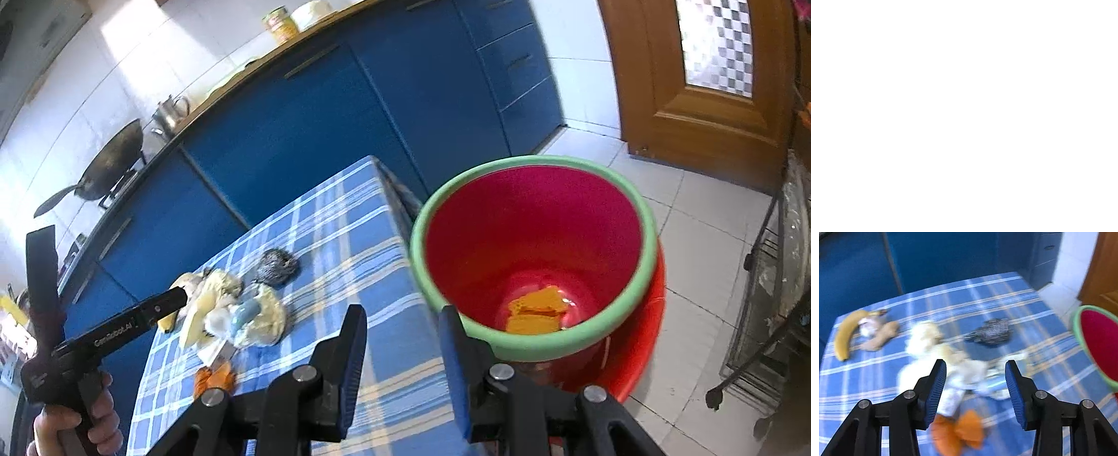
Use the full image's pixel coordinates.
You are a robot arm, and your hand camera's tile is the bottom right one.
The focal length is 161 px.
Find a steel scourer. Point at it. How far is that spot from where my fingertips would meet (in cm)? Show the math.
Where the fingertips would meet: at (976, 363), depth ≈ 13.1 cm
Steel scourer: at (989, 332), depth ≈ 25.4 cm
Ahead = object depth − fingertip depth = 25.4 − 13.1 = 12.3 cm
Right of the fingertips ≈ 2.0 cm
Down from the fingertips ≈ -1.8 cm
Distance = √(ahead² + right² + down²) = √(12.3² + 2.0² + (-1.8)²) = 12.6 cm
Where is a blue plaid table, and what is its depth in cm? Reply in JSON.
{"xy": [1046, 326], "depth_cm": 30.1}
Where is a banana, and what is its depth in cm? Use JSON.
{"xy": [847, 332], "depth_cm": 27.2}
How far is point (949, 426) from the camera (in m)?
0.165
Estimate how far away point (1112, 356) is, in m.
0.369
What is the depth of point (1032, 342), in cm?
27.5
